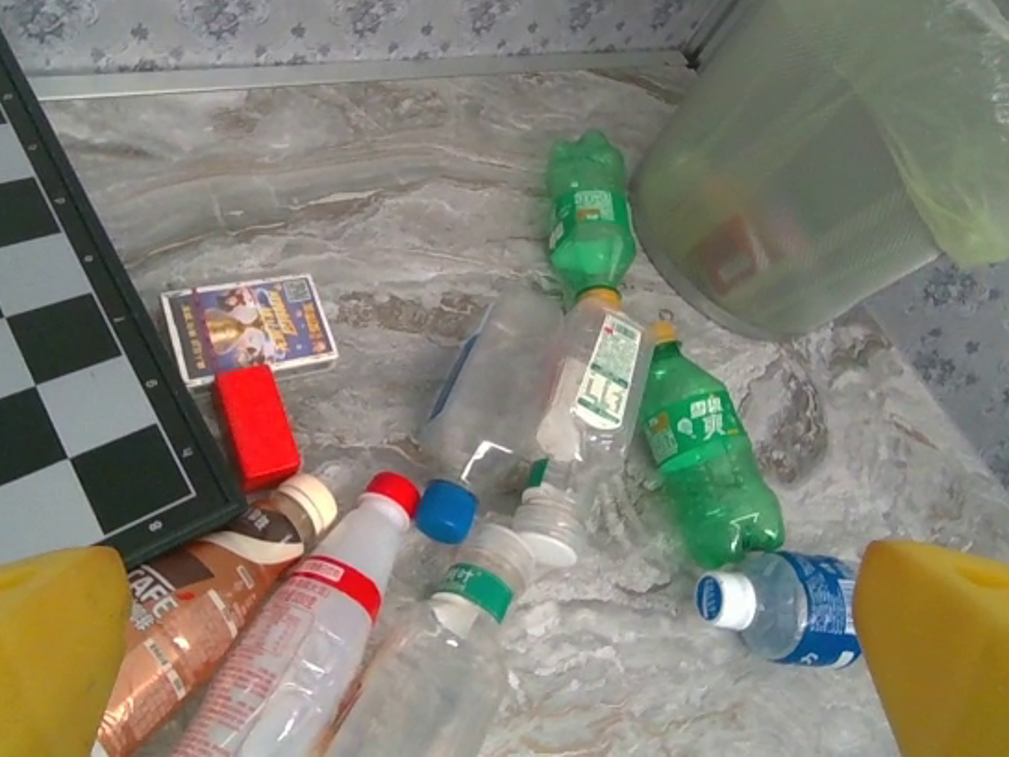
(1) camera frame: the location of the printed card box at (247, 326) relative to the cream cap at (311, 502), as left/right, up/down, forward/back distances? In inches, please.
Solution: left: 1.9 / up: 3.4 / forward: 2.0
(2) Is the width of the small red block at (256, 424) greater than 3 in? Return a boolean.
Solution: false
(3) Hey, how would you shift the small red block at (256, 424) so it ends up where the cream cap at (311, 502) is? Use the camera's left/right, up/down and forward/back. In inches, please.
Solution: right: 1.2 / down: 1.5 / back: 0.5
